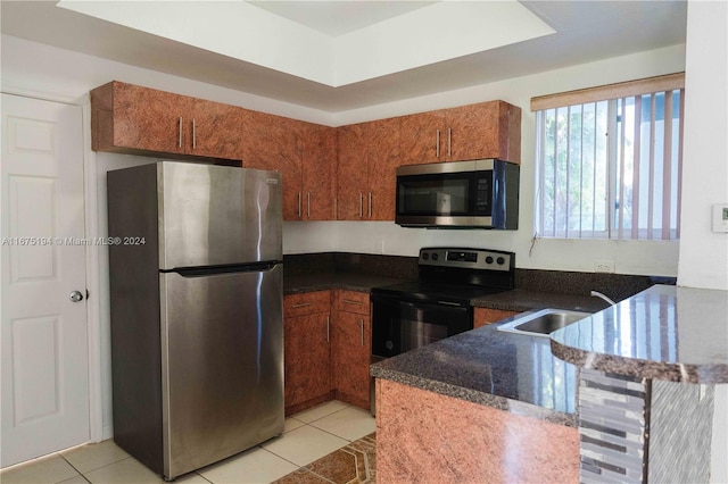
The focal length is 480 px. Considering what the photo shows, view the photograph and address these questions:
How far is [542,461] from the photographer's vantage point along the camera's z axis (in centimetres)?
117

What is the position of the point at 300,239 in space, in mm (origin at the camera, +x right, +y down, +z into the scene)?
(-526, -24, 4031)

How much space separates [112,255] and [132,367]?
0.68 meters

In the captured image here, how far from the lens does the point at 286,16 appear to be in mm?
3074

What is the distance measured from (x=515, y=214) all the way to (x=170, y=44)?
7.59 ft

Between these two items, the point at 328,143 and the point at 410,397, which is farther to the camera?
the point at 328,143

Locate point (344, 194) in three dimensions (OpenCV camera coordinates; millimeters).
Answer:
(-157, -373, 3818)

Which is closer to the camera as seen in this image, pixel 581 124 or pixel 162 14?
pixel 162 14

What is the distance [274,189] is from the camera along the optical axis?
9.49 feet

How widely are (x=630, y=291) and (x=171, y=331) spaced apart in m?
2.54

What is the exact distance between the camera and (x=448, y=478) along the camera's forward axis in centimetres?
133

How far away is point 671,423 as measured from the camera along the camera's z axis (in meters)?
1.13

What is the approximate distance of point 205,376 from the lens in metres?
2.59

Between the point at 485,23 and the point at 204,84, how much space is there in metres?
1.90

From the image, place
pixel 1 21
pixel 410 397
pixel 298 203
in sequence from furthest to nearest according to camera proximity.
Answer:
pixel 298 203 → pixel 1 21 → pixel 410 397

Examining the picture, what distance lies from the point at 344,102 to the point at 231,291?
6.41 feet

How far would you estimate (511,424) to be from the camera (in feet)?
3.98

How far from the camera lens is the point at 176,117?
2846 mm

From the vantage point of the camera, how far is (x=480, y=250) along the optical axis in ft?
11.0

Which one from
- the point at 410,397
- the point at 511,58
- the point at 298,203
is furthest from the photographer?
the point at 298,203

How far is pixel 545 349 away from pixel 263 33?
245cm

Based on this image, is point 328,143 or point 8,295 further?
point 328,143

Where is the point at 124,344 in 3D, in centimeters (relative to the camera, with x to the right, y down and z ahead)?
(-138, 59, 279)
